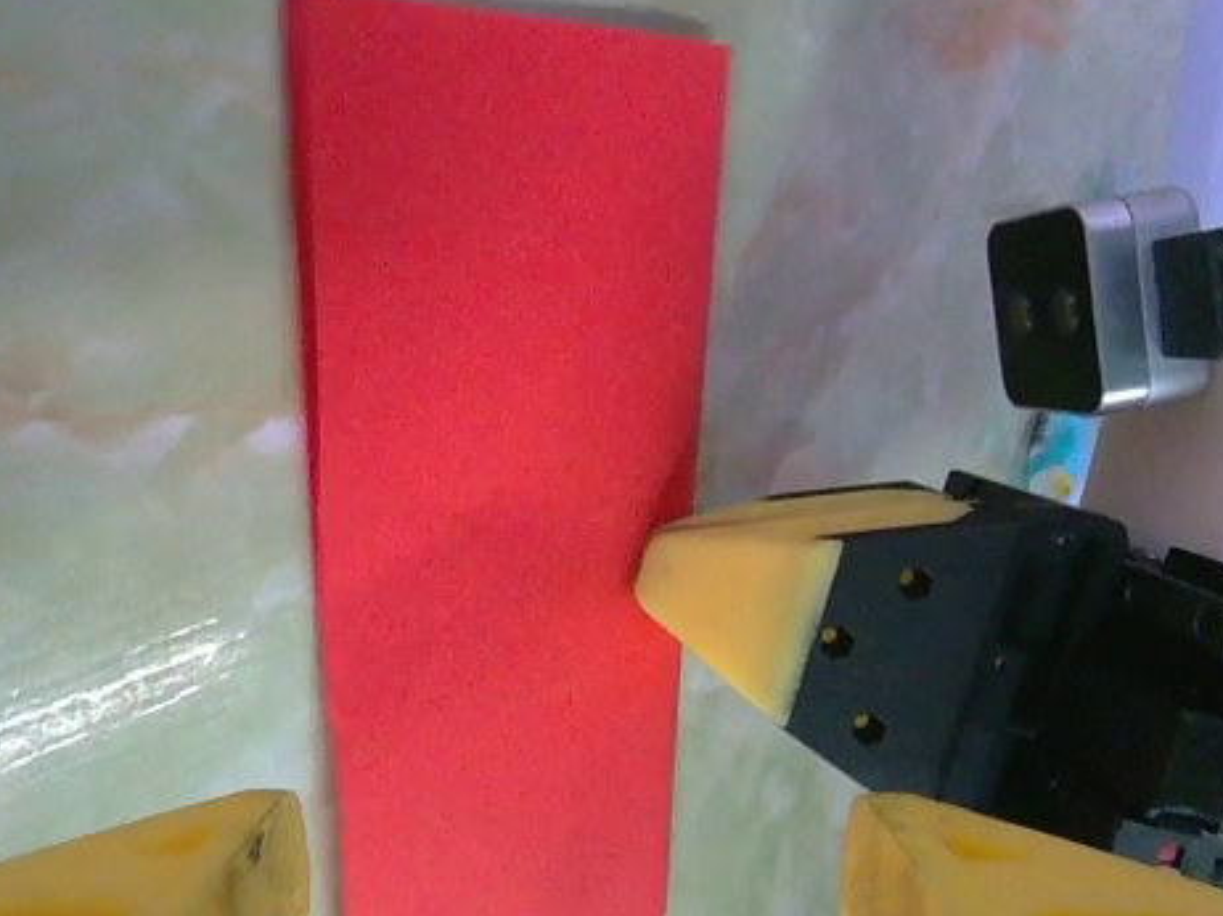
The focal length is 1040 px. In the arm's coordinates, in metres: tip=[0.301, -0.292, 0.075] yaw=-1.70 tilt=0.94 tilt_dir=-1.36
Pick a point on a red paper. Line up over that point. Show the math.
Red paper: pixel (512, 173)
Going straight down, the gripper lands at: (190, 611)
Gap right in the picture ≈ 0.059 m
Gap up in the picture ≈ 0.055 m
Picture right, in the arm's axes = (cos(yaw), sin(yaw)) = (cos(-1.70), sin(-1.70)) = (-0.129, -0.992)
Picture up, in the arm's axes = (-sin(yaw), cos(yaw)) = (0.992, -0.129)
Move = gap right × picture right + gap up × picture up = 0.059 × (-0.129, -0.992) + 0.055 × (0.992, -0.129) = (0.047, -0.066) m
Target = tip + move = (0.301, -0.292) + (0.047, -0.066) = (0.348, -0.358) m
Length of the move = √(0.047² + (-0.066)²) = 0.081 m
Already lined up (within 0.02 m)? 0.081 ≥ 0.02, so no
